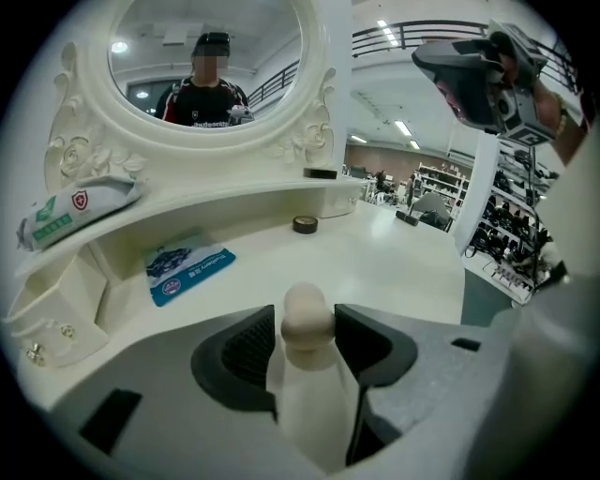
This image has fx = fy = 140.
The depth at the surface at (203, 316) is 107 mm.
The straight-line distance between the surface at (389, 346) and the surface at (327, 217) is 300 mm.
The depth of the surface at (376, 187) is 4921 mm.
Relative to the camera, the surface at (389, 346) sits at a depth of 46 mm.
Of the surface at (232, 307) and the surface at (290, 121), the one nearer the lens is the surface at (232, 307).
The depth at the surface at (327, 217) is 329 mm.
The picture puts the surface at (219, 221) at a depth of 261 mm.
